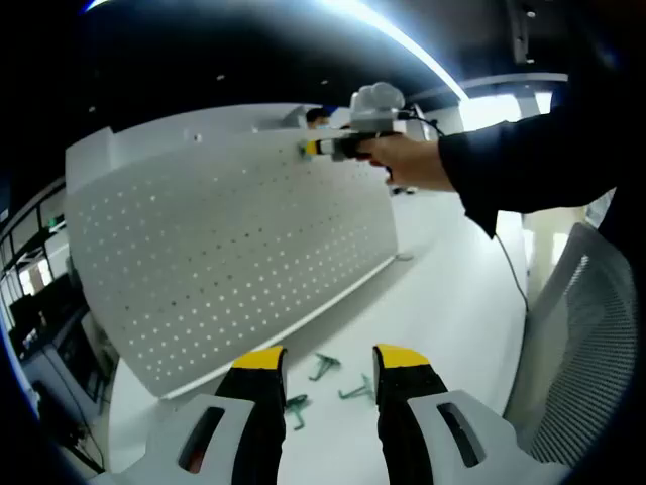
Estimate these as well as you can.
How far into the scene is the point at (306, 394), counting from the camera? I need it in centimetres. 24.2 cm
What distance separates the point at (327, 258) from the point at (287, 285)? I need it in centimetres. 10.7 cm
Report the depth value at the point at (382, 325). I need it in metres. 0.349 m
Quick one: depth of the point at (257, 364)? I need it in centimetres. 8.2 cm
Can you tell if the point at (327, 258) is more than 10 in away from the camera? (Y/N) Y
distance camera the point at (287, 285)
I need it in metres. 0.385 m
